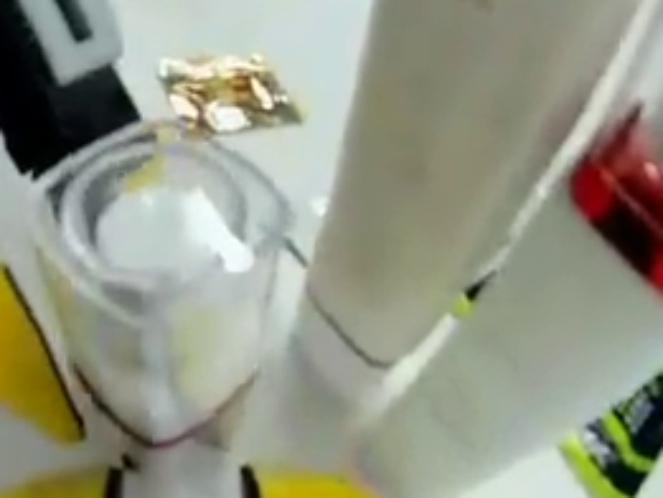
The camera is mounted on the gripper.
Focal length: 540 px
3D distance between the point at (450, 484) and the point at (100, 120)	13.2cm
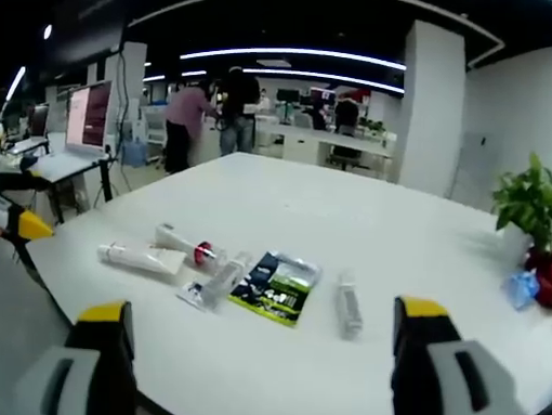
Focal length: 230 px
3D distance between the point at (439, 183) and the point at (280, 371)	295.3cm
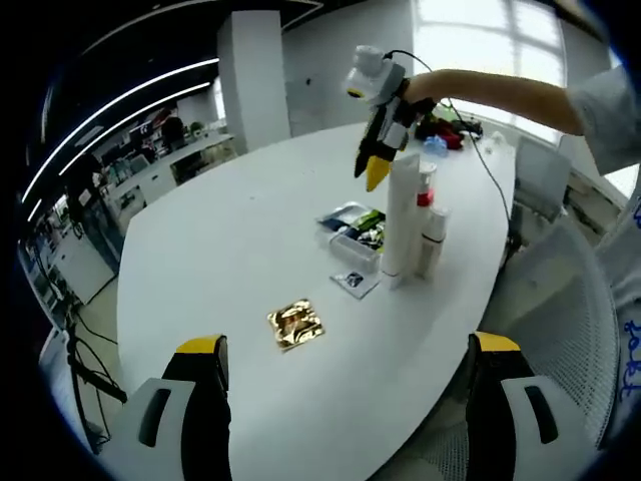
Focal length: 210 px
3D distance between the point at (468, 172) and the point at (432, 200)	55.6cm
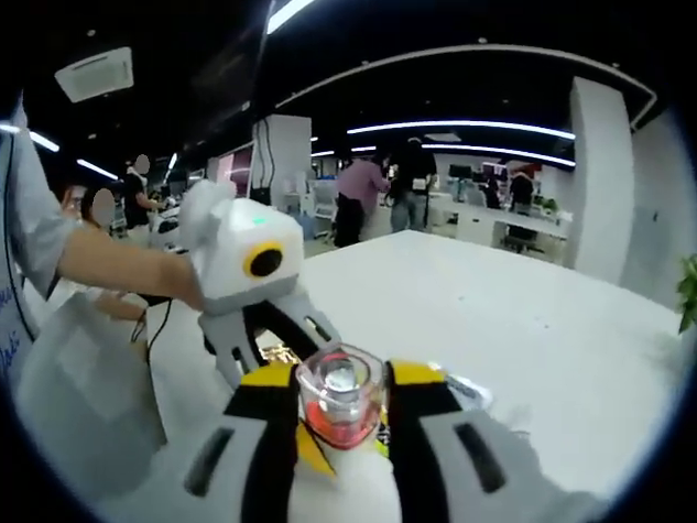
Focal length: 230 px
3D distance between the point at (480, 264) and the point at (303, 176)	350.9cm
